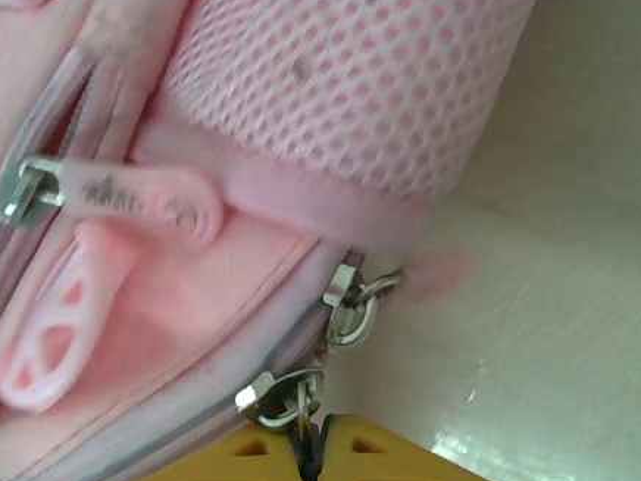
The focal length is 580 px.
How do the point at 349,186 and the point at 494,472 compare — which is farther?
the point at 494,472

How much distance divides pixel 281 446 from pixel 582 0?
127mm

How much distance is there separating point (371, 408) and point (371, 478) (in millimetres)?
114

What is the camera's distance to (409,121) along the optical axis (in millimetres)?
85

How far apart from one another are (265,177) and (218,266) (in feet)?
0.054

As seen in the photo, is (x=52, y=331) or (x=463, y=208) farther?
(x=463, y=208)

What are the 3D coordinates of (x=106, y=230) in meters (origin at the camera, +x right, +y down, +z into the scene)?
(-0.035, -0.002, 0.093)

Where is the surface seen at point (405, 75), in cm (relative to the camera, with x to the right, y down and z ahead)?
(1.2, -2.4, 8.4)

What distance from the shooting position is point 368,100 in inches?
3.30

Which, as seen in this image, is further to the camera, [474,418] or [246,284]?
[474,418]

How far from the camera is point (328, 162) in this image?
86mm

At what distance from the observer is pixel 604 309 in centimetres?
14.2

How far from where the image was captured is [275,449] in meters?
0.080

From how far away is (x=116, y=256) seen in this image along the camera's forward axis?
0.304ft

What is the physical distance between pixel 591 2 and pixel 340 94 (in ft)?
0.298

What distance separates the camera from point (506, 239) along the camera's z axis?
155 millimetres

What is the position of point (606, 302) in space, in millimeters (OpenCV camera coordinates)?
(71, 15, 142)

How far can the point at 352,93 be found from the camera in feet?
0.276

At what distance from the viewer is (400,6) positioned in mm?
83

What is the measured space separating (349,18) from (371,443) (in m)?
0.062
